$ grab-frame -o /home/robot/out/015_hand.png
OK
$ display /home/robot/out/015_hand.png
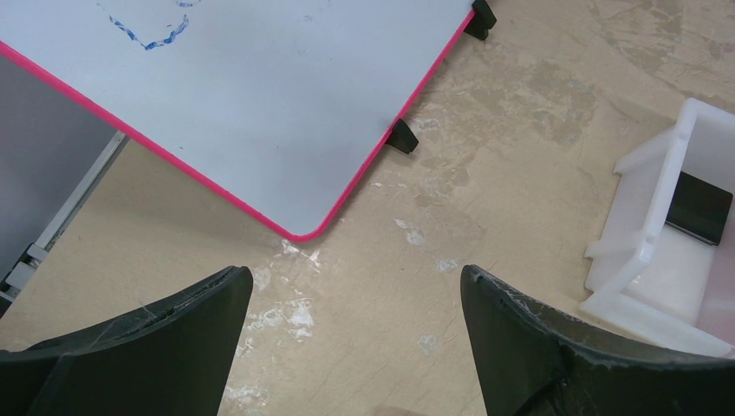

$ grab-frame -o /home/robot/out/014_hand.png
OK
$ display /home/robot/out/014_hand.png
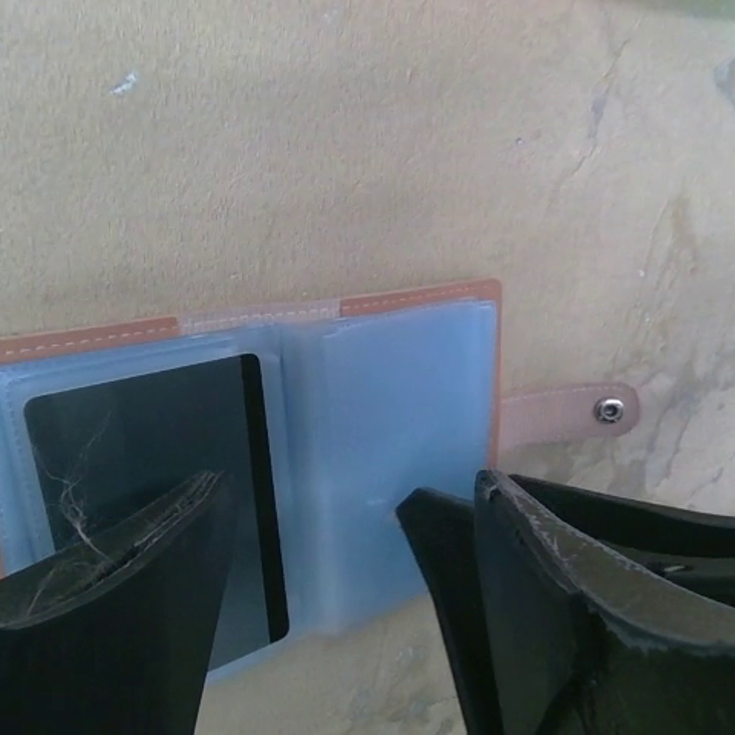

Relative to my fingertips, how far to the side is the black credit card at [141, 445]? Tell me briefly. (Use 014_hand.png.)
5 centimeters left.

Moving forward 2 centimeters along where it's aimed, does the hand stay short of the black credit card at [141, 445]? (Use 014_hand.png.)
no

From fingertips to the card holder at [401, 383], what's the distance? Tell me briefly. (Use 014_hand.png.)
About 5 centimeters.

